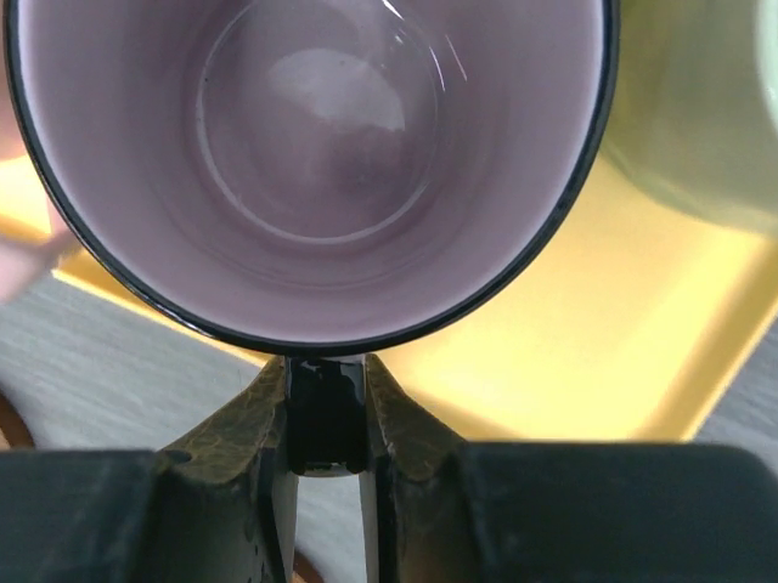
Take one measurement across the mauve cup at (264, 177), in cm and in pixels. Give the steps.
True size ≈ 8.4 cm
Opposite edges: (43, 177), (585, 177)
Size in the image = 585 - 43 = 542 px
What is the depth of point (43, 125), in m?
0.078
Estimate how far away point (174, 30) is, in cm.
12.2
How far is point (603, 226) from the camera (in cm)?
16.6
